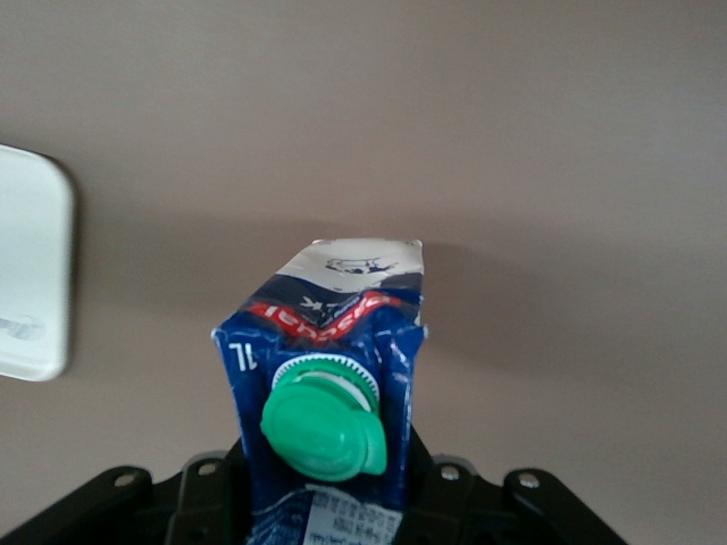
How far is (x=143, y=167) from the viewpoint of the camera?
36.8 centimetres

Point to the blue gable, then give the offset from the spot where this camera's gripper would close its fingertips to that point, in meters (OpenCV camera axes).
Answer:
(329,324), offset (0.000, -0.045, -0.037)

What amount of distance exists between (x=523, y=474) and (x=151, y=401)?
1.397 ft

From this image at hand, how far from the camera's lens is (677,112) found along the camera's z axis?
1.126ft

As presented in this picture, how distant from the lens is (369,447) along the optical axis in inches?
4.30

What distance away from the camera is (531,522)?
0.326 feet

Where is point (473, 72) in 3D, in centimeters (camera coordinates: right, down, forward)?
(8.2, -15.6, 33.8)

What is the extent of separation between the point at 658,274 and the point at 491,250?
0.151 meters

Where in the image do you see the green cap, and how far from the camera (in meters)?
[323,432], 0.110 meters

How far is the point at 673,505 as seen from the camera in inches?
18.35

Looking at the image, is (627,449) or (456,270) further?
(627,449)

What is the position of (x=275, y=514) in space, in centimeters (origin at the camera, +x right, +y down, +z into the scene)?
(-2.5, 6.7, 12.1)

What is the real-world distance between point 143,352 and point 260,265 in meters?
0.151

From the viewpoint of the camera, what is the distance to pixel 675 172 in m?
0.357

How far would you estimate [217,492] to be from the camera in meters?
0.108

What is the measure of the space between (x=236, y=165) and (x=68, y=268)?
18.7cm

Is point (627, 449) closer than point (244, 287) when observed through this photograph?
No

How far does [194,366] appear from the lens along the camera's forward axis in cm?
42.7
